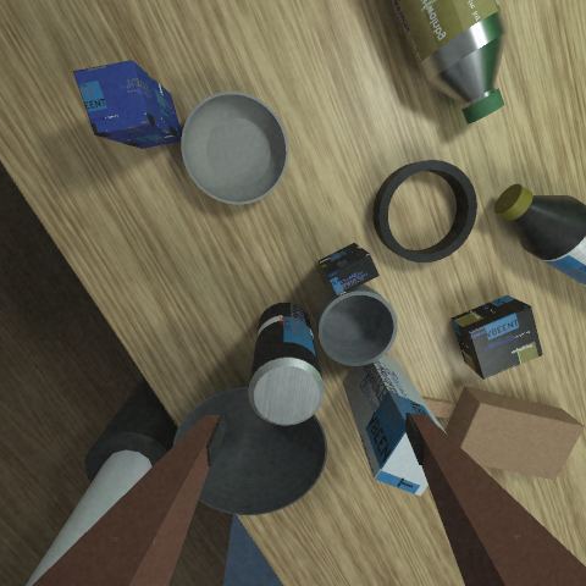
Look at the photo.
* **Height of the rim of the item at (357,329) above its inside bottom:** 2 in
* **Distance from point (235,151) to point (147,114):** 4 in
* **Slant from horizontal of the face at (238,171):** 0°
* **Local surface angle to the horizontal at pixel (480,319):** 89°
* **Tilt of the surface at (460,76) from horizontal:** 53°
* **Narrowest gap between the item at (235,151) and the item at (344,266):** 3 in
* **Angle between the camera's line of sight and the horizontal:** 74°
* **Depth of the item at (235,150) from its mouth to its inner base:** 1 in
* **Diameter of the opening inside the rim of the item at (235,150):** 3 in
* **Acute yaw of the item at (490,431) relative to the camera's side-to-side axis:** 15°
